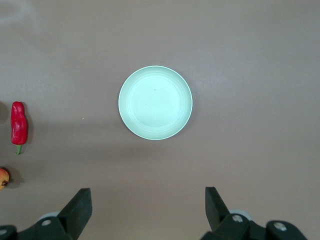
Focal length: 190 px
distance from camera to the round pale green plate located at (156, 102)? [millimetres] Digits only.
607

distance from camera to pixel (74, 88)? [millimetres] Digits only.
612

distance from camera to pixel (22, 33)? [millimetres] Digits only.
596

distance from camera to pixel (219, 111)? [millimetres] Digits only.
611

distance from camera to pixel (216, 200)? [millimetres] Digits only.
124

